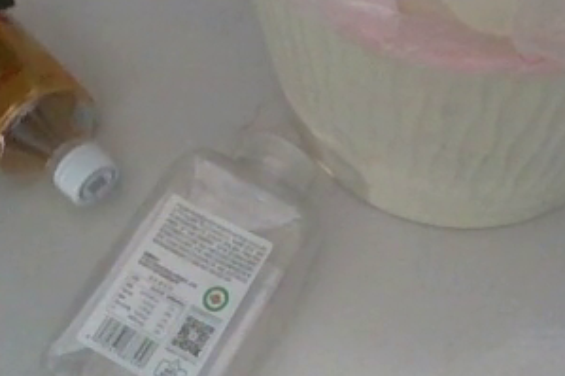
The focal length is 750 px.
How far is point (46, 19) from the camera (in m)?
0.48
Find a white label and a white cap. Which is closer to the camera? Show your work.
White label: at (157, 320), depth ≈ 35.0 cm
White cap: at (85, 172), depth ≈ 40.9 cm
Depths: 35.0 < 40.9
Answer: white label
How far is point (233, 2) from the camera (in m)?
0.49
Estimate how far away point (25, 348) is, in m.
0.39
